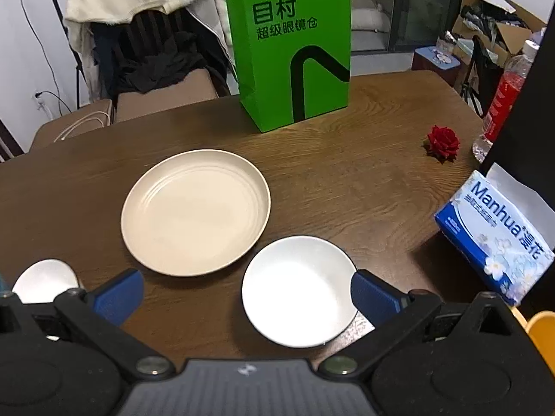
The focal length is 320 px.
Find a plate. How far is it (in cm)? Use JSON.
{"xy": [196, 213], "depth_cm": 42.1}
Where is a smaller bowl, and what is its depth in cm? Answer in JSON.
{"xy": [45, 279], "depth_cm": 33.4}
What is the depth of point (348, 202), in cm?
41.4
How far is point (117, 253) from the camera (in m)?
0.399
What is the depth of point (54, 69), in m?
1.364
